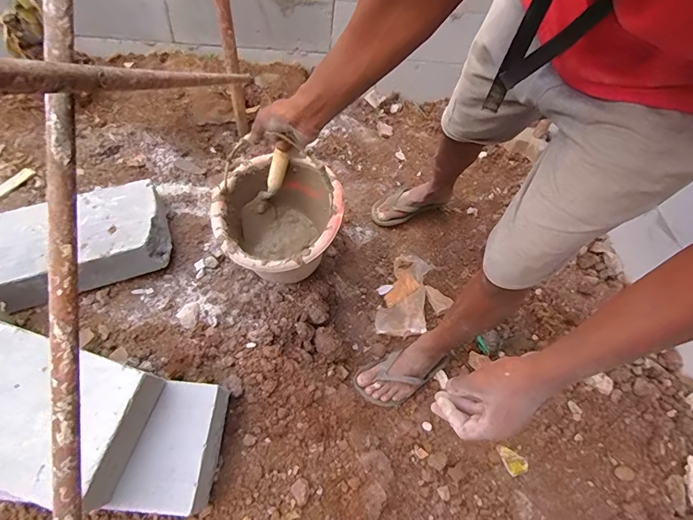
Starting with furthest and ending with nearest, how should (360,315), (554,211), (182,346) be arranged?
(360,315), (182,346), (554,211)

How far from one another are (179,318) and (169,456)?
0.998 feet

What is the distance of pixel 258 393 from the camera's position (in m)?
0.80

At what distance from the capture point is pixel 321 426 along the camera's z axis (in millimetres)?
812

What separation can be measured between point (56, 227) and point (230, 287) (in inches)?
23.82

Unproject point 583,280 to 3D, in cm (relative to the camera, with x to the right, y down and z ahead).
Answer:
(75.3, 6.5, 129.1)

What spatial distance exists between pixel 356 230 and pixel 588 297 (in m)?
0.75

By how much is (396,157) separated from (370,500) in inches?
45.03

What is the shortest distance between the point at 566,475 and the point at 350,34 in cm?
102.3

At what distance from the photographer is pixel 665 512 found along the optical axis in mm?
901

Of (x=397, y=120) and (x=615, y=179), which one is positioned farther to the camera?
(x=397, y=120)

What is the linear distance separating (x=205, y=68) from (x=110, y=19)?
320mm

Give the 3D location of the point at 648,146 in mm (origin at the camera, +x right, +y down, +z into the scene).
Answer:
(340, -128, 459)

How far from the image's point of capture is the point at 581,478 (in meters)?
0.93

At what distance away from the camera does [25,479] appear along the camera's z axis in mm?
528

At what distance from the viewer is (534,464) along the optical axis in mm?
935

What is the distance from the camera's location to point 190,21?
1.45 meters

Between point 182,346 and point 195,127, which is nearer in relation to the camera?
point 182,346

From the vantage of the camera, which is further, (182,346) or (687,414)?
(687,414)

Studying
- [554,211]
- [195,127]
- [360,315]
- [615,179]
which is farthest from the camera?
[195,127]

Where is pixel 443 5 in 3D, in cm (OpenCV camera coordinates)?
(10.0, -26.3, 41.8)

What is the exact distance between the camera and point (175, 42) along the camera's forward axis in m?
1.47

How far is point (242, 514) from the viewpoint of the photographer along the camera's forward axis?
69.9 cm
